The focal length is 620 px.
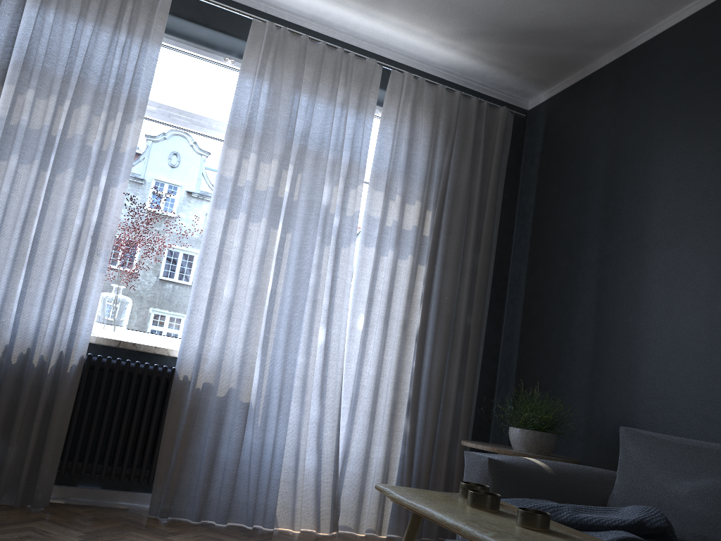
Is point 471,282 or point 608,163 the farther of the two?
point 471,282

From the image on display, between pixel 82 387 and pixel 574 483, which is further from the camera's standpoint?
pixel 82 387

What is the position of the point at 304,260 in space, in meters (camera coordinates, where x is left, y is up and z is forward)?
(0.31, 0.11, 3.51)

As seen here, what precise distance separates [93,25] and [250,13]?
94 cm

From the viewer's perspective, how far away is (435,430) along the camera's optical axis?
12.1 feet

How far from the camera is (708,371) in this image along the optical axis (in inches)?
107

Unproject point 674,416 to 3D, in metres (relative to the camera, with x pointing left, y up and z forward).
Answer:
(-1.42, -0.62, 2.83)

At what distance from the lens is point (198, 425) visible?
3251mm

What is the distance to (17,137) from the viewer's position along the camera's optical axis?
10.1 ft

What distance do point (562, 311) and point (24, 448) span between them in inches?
116

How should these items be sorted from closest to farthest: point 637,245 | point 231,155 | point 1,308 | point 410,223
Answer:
point 1,308, point 637,245, point 231,155, point 410,223

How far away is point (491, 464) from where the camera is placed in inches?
100

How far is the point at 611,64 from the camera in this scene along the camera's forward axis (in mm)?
3765

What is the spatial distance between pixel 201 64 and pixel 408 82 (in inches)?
50.8

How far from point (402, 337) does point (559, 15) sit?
203 cm

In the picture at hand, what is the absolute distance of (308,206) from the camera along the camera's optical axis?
3.59 m

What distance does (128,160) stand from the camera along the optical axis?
327 centimetres

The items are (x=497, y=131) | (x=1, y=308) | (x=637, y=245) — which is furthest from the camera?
(x=497, y=131)

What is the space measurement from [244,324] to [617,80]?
8.49 feet

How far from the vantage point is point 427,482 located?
11.9ft

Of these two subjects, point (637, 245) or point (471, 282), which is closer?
point (637, 245)

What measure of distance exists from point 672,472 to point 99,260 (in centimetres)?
273

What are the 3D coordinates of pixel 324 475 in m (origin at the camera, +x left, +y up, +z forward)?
(0.20, -1.06, 3.38)
